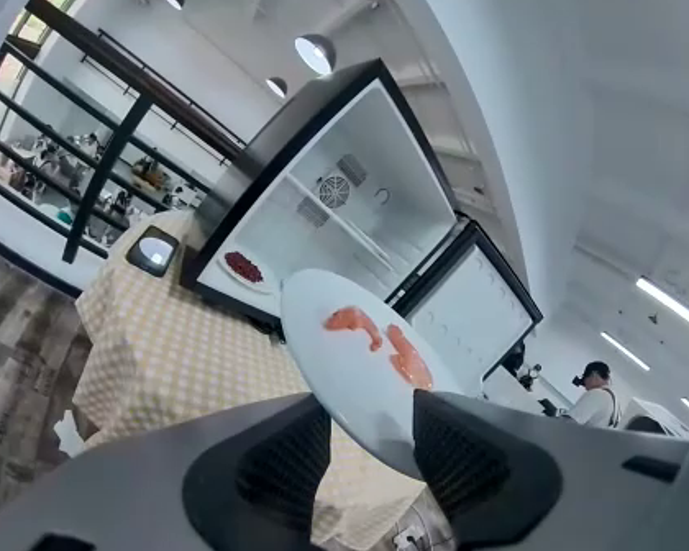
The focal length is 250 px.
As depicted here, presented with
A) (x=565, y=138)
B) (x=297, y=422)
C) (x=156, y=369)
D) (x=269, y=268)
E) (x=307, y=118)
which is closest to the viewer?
(x=297, y=422)

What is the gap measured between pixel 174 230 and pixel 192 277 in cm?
25.5

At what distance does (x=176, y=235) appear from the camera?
1.704 ft

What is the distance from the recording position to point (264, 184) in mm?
337

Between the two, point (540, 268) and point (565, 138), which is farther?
point (540, 268)

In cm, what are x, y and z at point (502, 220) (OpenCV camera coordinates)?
(164.7, -57.4, 225.4)

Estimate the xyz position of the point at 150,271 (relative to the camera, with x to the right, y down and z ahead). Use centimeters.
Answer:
(-33.8, -0.5, 37.8)

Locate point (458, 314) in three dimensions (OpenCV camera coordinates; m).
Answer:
(0.289, 0.100, 0.588)

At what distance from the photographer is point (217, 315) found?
17.05 inches

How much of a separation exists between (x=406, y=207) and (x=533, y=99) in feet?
6.22

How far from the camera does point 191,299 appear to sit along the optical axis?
41.2cm

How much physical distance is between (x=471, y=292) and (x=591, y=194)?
356.2cm

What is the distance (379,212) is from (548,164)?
2346mm

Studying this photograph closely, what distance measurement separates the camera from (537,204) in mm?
2051

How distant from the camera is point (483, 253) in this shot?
0.54 metres

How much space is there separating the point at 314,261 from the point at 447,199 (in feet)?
1.27

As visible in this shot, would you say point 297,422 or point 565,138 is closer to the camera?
point 297,422

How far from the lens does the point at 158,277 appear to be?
38.9 centimetres

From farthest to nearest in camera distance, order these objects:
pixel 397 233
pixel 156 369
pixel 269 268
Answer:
pixel 397 233, pixel 269 268, pixel 156 369

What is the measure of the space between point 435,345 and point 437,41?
1.56 m

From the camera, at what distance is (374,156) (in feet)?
1.85

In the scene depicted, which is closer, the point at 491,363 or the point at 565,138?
the point at 491,363

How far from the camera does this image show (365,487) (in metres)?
0.32
